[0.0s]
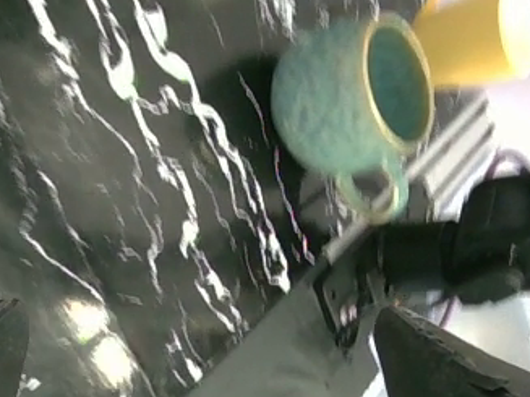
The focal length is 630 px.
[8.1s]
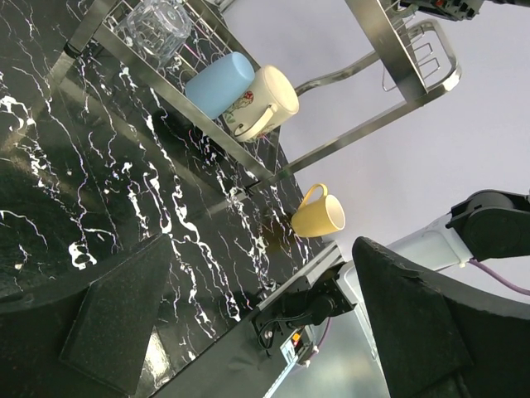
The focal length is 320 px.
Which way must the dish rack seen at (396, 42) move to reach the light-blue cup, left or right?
left
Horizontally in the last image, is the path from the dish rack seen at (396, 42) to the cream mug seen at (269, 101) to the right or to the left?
left
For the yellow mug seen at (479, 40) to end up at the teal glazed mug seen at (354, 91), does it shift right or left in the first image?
left
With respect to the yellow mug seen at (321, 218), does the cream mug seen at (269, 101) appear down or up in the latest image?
up
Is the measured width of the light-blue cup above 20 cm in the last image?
no
